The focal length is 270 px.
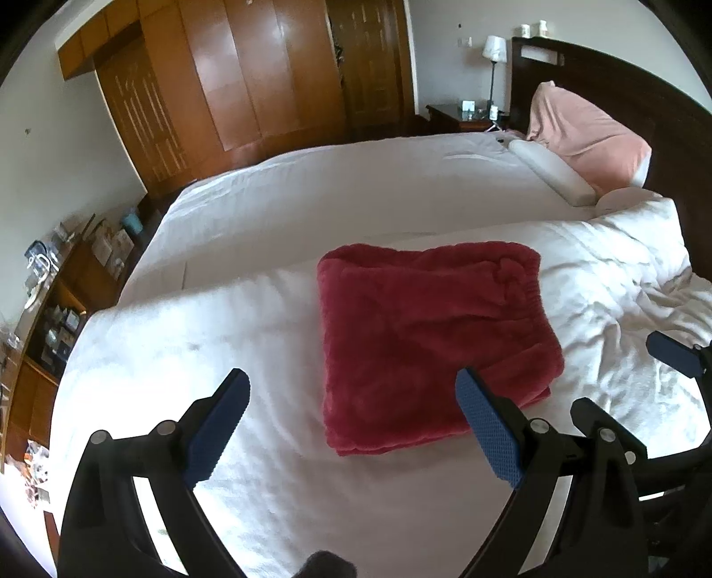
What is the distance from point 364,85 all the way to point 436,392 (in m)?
3.544

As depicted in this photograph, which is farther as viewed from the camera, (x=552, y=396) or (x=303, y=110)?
(x=303, y=110)

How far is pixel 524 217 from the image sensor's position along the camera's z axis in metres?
0.663

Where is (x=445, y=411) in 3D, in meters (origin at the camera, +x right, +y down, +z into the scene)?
(0.087, 0.111, 0.237)

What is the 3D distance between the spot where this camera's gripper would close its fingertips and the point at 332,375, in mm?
151

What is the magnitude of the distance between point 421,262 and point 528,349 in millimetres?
167

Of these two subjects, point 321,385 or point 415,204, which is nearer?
point 321,385

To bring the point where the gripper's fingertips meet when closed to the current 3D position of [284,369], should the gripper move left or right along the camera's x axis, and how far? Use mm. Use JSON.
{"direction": "left", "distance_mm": 94}

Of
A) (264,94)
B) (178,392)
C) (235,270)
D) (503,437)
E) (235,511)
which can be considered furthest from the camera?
(264,94)

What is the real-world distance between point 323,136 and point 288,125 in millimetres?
365

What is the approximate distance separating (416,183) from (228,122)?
7.535 ft

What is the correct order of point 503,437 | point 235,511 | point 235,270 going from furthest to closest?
point 235,270 > point 235,511 > point 503,437

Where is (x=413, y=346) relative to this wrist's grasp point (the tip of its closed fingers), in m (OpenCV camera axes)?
(0.062, 0.018, 0.154)

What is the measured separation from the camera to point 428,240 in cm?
45.1

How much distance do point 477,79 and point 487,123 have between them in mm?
809

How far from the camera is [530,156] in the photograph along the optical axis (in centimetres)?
82.4

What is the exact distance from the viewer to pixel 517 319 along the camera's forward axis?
27.7 cm

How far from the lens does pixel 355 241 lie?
2.037 feet

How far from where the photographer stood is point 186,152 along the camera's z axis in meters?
2.562

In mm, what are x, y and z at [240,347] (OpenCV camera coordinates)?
(-168, 75, 376)

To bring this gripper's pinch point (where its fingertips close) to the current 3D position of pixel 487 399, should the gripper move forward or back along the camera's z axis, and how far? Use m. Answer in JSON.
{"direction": "back", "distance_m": 0.039}

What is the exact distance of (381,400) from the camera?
0.252 m

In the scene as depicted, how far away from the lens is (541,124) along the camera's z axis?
0.805 m

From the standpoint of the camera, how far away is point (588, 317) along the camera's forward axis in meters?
0.330

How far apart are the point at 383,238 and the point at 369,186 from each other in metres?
0.335

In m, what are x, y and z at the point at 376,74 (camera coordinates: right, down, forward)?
(0.262, -2.667, 2.495)
